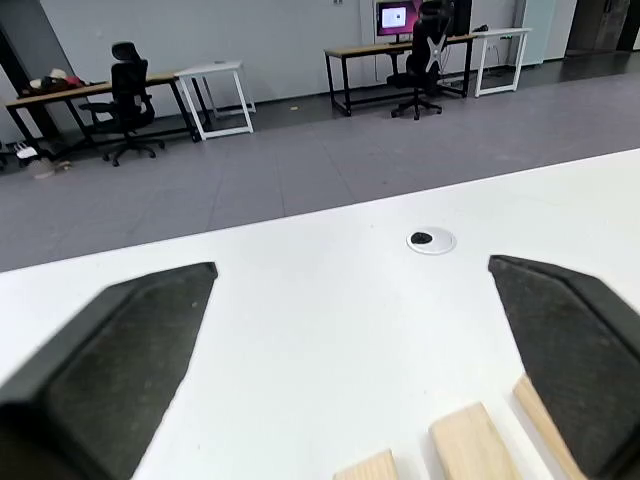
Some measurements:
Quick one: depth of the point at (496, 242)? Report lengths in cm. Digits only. 39.1
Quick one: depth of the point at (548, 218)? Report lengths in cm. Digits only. 42.6
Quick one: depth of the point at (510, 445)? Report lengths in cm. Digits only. 20.4
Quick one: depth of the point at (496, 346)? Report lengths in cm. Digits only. 26.8
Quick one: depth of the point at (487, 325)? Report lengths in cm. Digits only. 28.7
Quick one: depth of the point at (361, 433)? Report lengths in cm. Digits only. 22.0
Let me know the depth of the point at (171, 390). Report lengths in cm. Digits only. 6.9
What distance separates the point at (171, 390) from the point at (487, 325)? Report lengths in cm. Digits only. 28.5
